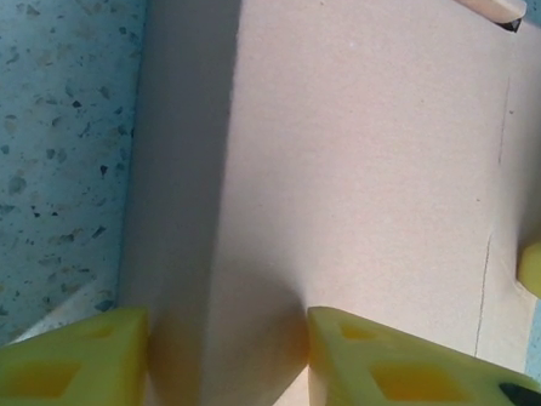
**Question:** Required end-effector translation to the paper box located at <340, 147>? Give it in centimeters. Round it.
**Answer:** 2 centimetres right, 3 centimetres up and 2 centimetres forward from the fingertips.

